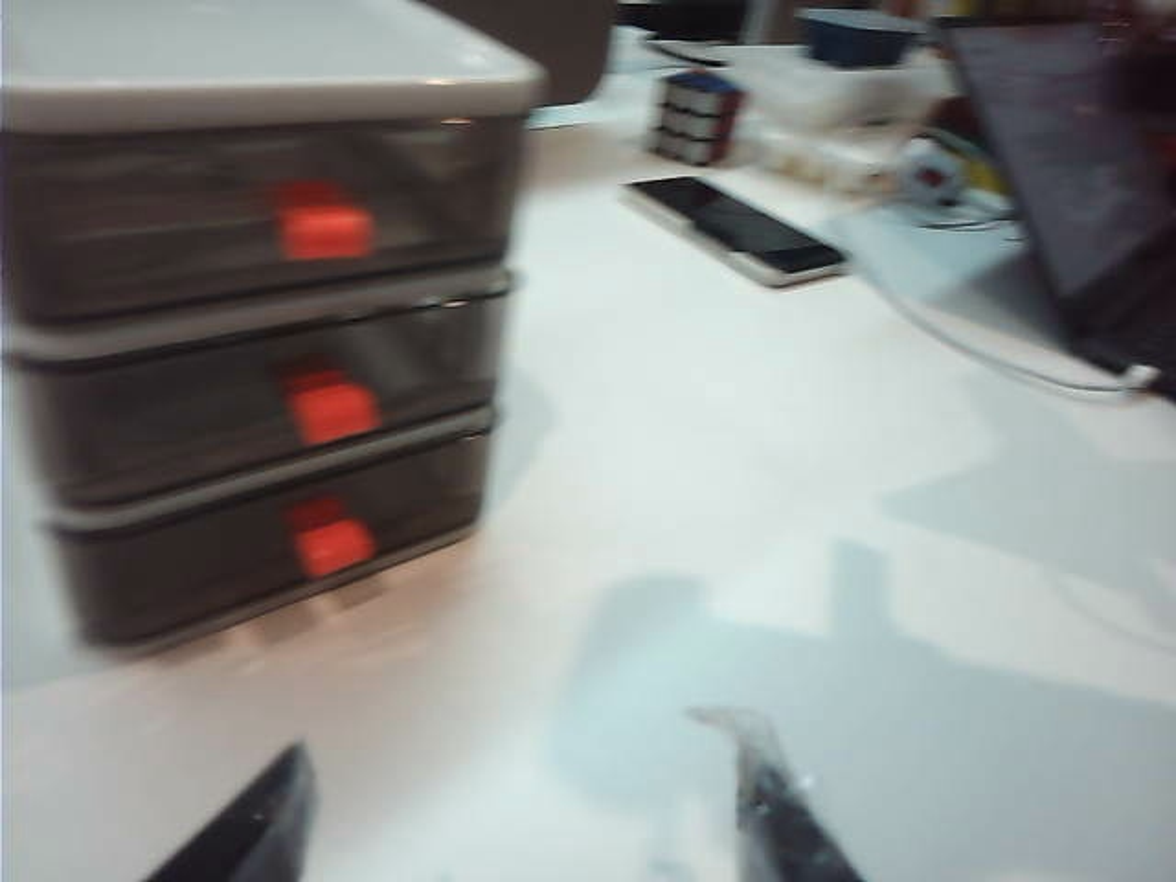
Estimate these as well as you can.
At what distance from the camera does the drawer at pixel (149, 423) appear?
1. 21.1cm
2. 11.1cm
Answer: 1
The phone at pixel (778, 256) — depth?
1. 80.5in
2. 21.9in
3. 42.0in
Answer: 2
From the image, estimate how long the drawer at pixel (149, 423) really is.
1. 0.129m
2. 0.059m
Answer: 1
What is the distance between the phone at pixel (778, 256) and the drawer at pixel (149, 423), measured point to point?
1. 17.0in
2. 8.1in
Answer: 1
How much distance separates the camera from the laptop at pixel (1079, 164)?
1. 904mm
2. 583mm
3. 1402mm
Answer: 2
